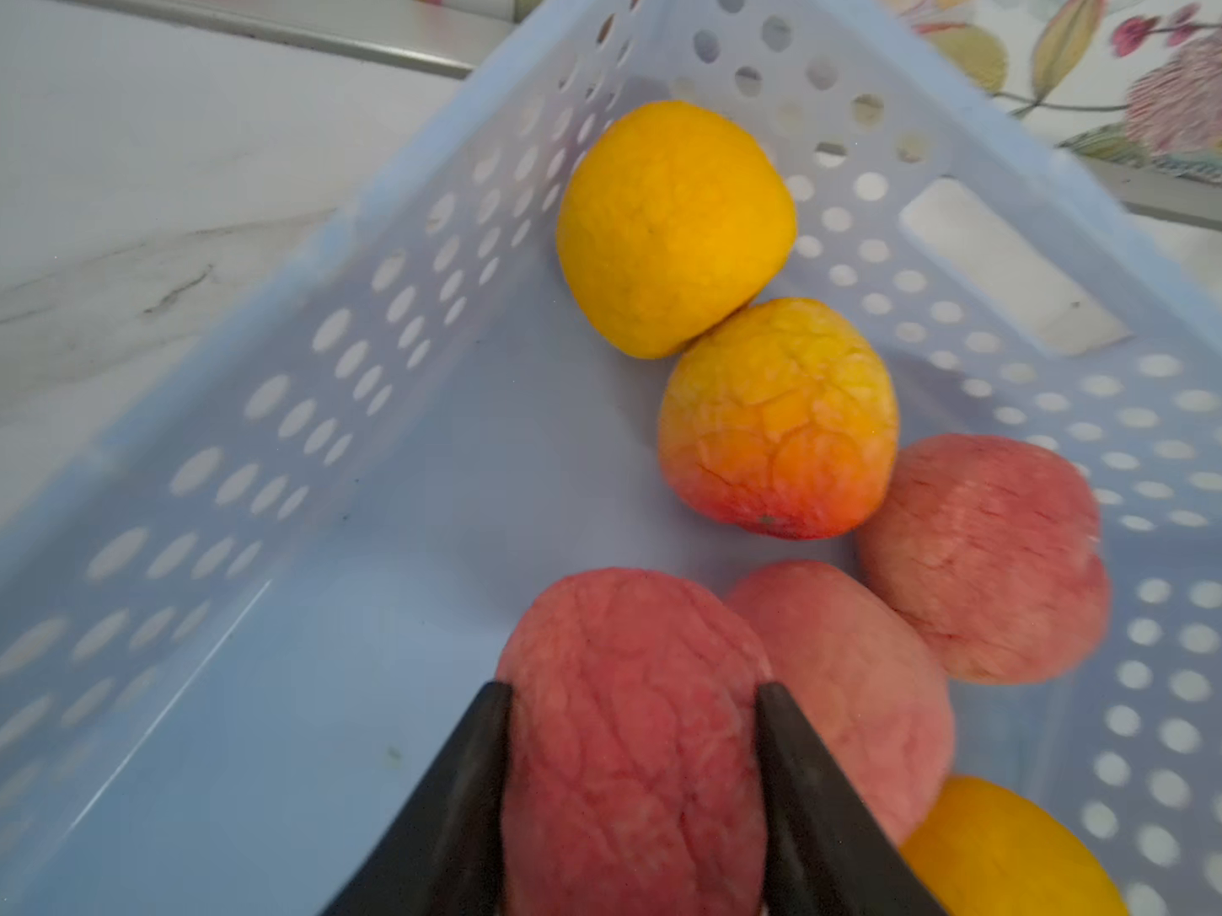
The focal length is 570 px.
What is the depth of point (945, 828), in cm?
13.7
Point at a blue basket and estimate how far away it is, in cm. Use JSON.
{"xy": [391, 454], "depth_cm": 15.3}
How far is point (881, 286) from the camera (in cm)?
18.2
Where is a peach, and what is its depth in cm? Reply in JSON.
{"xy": [975, 545], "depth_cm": 14.4}
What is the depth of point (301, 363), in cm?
9.6
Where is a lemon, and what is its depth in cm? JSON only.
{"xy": [677, 222], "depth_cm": 12.9}
